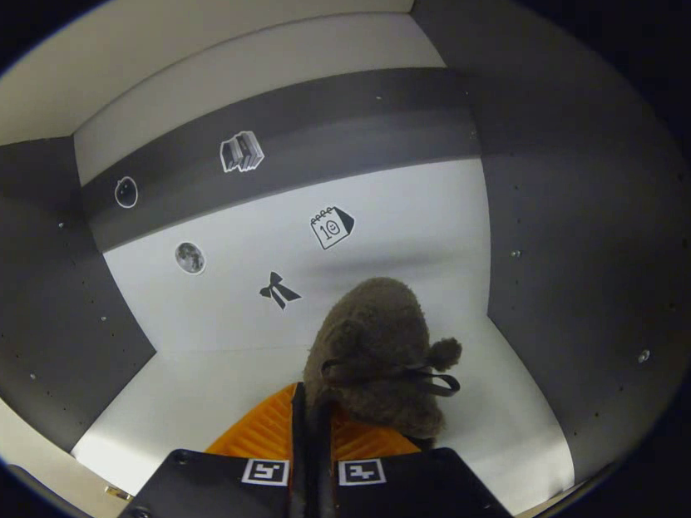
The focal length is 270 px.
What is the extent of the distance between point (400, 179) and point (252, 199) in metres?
0.150

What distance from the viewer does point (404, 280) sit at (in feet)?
0.923

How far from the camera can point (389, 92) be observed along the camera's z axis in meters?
0.218

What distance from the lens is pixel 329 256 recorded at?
0.896ft

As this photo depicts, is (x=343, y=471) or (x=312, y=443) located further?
(x=312, y=443)

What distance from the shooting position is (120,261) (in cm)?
27.2

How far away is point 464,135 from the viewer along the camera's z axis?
231 millimetres

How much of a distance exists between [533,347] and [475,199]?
6.85 inches

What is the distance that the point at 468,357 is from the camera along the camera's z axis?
0.230 metres

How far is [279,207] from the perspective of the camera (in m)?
0.257

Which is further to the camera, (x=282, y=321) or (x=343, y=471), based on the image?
(x=282, y=321)

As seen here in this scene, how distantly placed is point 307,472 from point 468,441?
0.480ft

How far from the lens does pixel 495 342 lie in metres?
0.240

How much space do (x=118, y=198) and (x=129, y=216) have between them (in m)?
0.036

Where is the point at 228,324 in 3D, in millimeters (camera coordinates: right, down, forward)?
(-146, 93, 301)

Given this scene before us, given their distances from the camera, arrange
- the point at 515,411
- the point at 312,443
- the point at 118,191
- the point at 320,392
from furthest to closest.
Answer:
the point at 118,191 → the point at 515,411 → the point at 320,392 → the point at 312,443

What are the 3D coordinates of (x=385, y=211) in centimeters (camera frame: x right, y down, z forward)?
(4.0, -5.3, 25.9)

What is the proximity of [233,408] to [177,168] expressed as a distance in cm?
29.9

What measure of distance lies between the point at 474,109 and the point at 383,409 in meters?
0.292

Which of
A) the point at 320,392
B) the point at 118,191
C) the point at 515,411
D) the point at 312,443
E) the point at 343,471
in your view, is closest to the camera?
the point at 343,471

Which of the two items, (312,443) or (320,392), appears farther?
(320,392)

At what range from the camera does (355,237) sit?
0.876ft

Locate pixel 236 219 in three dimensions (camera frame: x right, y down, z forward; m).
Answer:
(-0.113, -0.048, 0.260)
